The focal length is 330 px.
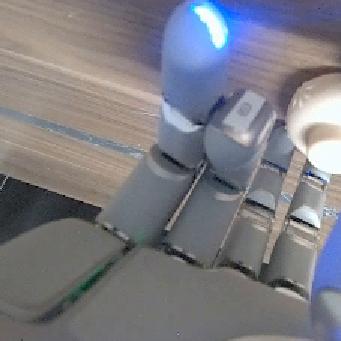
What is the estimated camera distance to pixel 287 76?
0.10 metres

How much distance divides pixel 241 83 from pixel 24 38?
93mm

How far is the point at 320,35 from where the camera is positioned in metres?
0.09

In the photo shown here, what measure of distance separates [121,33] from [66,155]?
0.14m

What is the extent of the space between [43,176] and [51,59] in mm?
171

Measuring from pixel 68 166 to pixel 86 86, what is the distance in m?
0.11

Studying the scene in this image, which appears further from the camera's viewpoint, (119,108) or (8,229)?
(8,229)

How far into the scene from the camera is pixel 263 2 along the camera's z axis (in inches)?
3.51

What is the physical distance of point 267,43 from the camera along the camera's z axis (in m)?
0.10

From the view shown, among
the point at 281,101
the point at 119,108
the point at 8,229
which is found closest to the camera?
the point at 281,101

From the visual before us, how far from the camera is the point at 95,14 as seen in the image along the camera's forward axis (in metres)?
0.13

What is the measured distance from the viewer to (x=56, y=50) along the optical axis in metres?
0.15

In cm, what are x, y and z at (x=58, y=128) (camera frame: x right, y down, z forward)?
(-6.2, -2.2, 22.0)

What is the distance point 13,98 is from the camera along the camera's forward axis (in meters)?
0.21

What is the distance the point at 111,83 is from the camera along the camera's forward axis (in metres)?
0.16

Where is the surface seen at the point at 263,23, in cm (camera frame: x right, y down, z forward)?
(2.7, -3.9, 9.5)

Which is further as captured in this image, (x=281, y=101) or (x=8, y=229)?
(x=8, y=229)
